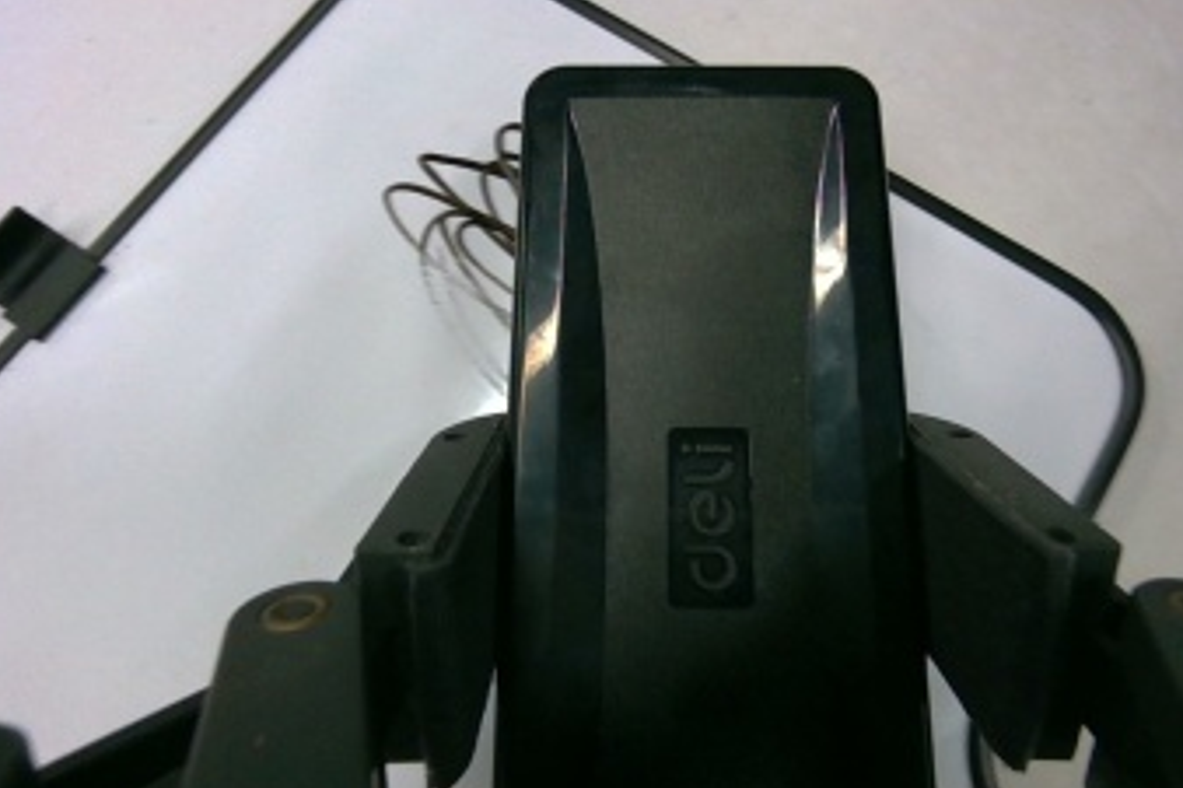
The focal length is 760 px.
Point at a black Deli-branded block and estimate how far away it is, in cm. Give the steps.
Location: (712, 660)
Opposite edges: (516, 451), (904, 451)
Size in the image = 904 - 516 = 388 px
Physical size: about 4.2 cm
Depth = focal length * physical size / size in the image = 760 * 4.2 / 388 = 8.2 cm
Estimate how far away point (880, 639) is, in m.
0.079
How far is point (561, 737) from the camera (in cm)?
7.6
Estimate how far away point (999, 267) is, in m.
0.127
